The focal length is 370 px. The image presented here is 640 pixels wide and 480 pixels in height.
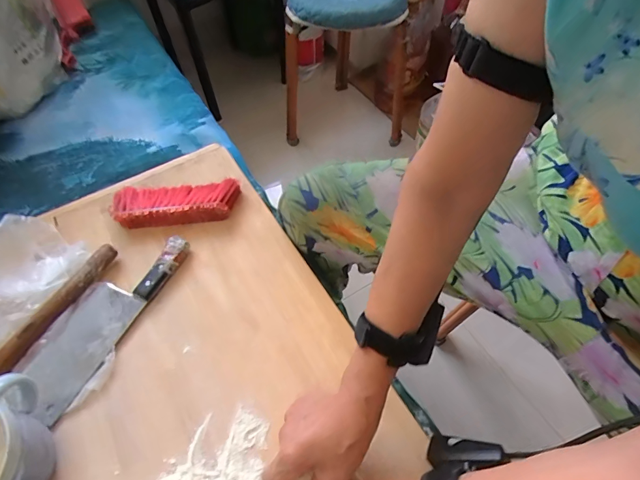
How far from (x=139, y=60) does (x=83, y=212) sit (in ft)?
1.390

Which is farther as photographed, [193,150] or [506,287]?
[193,150]

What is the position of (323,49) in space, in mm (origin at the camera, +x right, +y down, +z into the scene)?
(12, -728, 1417)

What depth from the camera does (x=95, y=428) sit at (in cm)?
42.7

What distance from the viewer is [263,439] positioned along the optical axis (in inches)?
16.58

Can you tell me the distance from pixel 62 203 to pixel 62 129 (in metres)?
0.190

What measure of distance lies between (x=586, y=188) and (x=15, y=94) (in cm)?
100.4

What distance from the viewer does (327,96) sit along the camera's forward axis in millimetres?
1614

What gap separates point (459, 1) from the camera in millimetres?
1111

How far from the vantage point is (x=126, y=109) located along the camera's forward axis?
2.487ft

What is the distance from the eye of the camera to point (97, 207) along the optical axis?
610mm

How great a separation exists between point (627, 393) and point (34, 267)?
726 millimetres

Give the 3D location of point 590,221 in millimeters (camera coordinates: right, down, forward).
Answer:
(258, -18, 352)

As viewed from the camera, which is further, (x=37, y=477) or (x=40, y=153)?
(x=40, y=153)

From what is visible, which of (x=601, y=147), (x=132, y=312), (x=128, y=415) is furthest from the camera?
(x=132, y=312)

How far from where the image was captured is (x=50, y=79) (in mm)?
744

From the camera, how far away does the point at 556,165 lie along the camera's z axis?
0.390 m

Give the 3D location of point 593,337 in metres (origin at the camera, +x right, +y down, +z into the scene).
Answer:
(0.267, 0.095, 0.361)

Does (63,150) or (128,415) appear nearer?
(128,415)

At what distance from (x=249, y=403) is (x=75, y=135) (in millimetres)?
618

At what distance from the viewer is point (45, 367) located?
1.518ft

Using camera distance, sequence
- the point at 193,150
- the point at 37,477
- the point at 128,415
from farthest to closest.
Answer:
1. the point at 193,150
2. the point at 128,415
3. the point at 37,477

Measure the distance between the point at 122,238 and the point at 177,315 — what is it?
0.178m
